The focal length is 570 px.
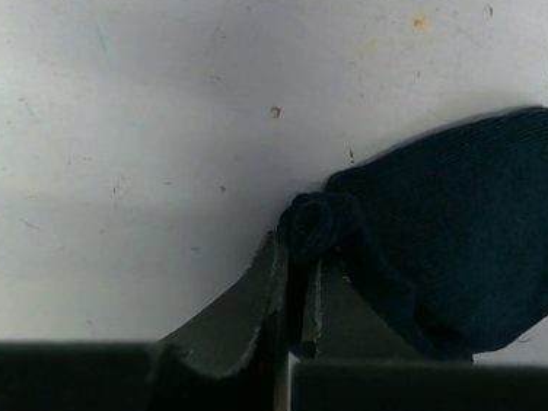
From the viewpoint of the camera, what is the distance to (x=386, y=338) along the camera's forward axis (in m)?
0.082

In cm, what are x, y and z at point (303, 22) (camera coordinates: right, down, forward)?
(0.7, -4.3, 13.1)

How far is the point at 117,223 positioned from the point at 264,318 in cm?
6.1

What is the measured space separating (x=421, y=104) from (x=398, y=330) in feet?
0.219

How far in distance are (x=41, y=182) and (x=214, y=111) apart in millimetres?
41

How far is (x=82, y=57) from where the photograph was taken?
12.0 centimetres

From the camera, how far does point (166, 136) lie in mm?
133

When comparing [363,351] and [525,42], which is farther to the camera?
[525,42]

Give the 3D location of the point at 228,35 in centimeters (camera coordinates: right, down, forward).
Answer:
(-1.0, -3.8, 12.7)

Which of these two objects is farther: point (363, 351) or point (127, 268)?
point (127, 268)

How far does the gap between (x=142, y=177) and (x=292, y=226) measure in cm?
3.9

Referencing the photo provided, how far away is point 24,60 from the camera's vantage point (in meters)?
0.117

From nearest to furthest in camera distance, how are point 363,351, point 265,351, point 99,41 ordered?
1. point 363,351
2. point 265,351
3. point 99,41

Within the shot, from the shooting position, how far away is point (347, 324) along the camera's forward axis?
87 millimetres

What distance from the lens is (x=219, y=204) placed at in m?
0.145

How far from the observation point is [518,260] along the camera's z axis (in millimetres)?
170

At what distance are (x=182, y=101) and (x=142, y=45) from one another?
0.015 m

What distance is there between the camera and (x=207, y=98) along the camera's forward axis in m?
0.132

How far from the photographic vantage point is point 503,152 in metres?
0.157

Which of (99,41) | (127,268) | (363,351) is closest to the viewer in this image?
(363,351)

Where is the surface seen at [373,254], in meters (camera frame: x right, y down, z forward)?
(0.027, 0.013, 0.155)
